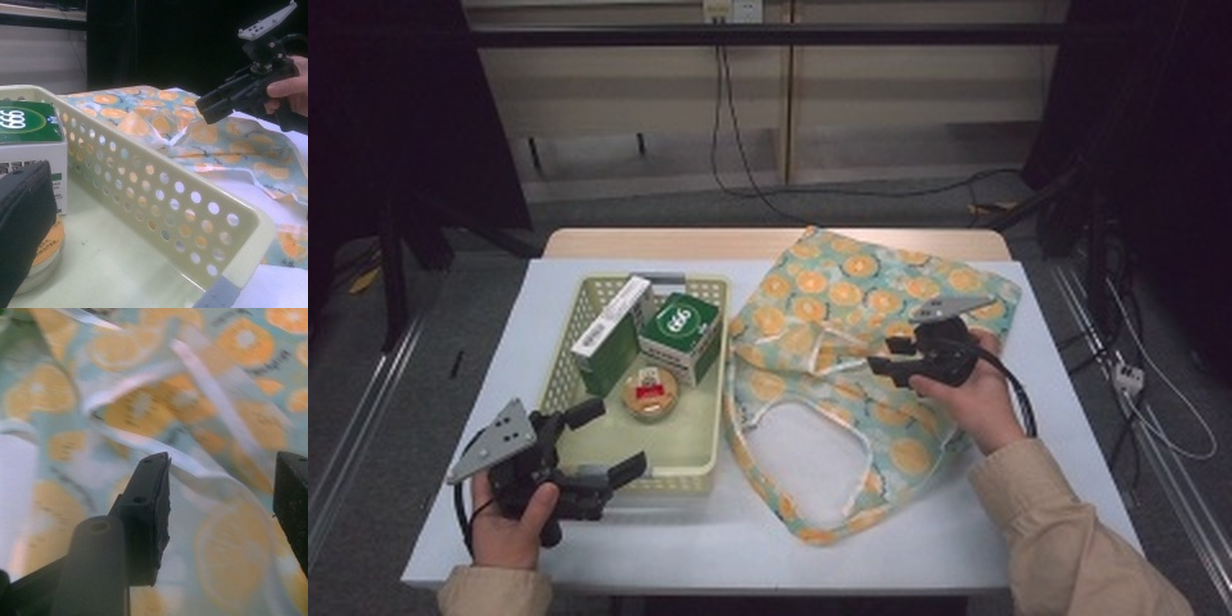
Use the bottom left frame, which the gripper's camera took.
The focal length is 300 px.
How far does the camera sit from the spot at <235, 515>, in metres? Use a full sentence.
From the lens, the spot at <235, 515> is about 0.144 metres away.
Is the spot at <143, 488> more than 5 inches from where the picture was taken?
no
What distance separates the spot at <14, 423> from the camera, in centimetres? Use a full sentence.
The spot at <14, 423> has a depth from the camera of 20.9 centimetres.
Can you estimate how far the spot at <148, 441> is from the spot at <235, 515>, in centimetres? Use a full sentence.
The 3D distance between the spot at <235, 515> and the spot at <148, 441> comes to 6.5 centimetres.
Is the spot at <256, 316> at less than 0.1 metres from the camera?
no
